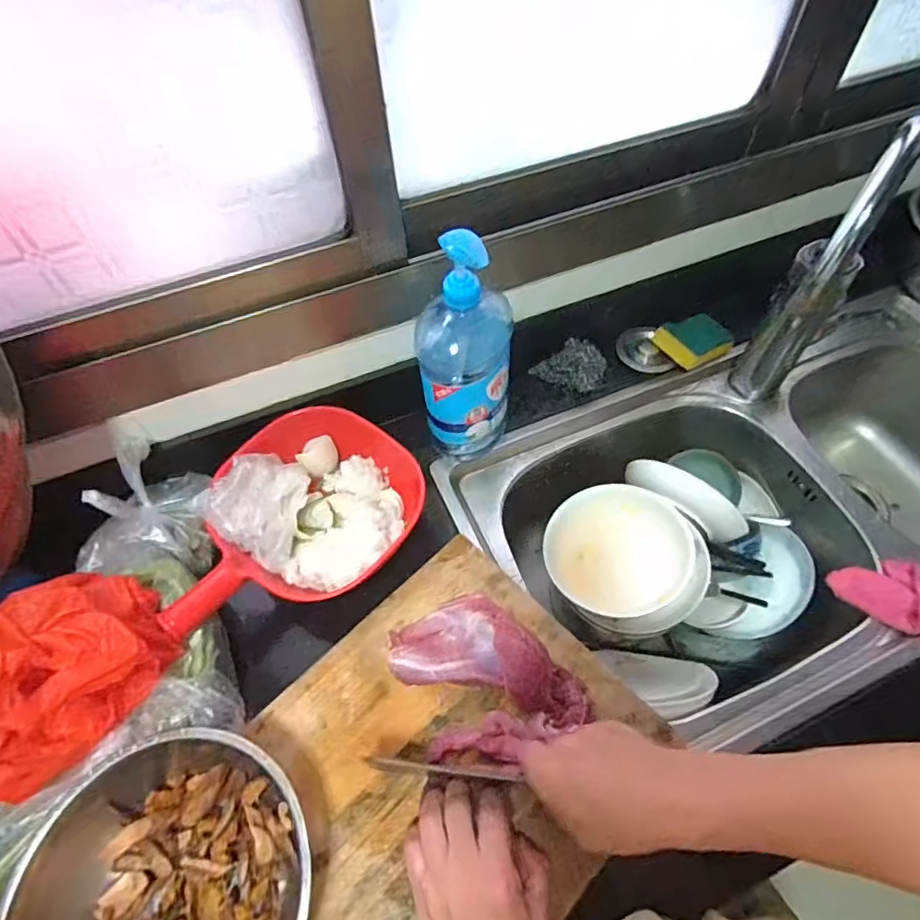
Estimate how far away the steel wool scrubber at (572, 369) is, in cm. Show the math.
Endpoints: (545, 383), (595, 345)
Physical span: about 8.5 cm
Span in the image = sqrt((595 - 545)^2 + (383 - 345)^2) = 63 px
Focal length: about 530 px
Distance from the camera = focal length * physical span / span in the image = 530 * 8.5 / 63 = 71.5 cm
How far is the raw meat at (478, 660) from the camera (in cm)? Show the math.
Endpoints: (425, 758), (576, 677)
Physical span: about 16.0 cm
Span in the image = sqrt((576 - 425)^2 + (758 - 677)^2) = 171 px
Distance from the camera = focal length * physical span / span in the image = 530 * 16.0 / 171 = 49.6 cm
